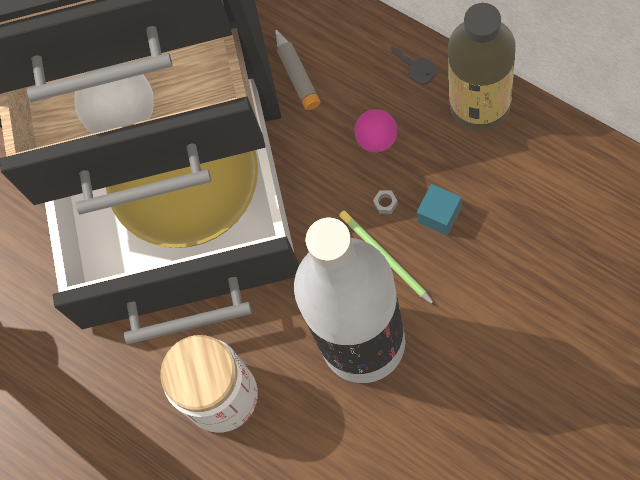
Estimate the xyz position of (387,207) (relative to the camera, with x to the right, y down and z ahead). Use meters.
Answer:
(0.062, -0.030, 1.138)

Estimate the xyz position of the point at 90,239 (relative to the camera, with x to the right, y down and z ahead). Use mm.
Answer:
(-214, 0, 1158)

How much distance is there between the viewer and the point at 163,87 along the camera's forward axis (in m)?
1.09

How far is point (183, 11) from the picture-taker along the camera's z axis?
94.4cm

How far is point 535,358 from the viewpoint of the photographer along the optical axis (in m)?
1.09

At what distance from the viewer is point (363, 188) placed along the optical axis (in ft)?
3.80

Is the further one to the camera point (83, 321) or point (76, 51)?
point (83, 321)

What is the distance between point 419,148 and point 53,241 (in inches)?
13.65

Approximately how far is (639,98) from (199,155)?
0.98m

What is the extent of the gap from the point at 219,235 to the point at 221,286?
1.80 inches

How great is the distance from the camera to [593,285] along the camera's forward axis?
1105mm

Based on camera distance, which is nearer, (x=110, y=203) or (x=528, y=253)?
(x=110, y=203)

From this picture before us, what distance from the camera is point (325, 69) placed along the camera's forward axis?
1199 mm

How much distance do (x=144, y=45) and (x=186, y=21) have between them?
44 millimetres

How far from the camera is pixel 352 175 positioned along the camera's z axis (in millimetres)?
1162

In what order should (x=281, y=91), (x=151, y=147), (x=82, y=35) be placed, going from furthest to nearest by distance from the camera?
1. (x=281, y=91)
2. (x=151, y=147)
3. (x=82, y=35)

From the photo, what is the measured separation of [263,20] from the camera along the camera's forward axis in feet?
4.01
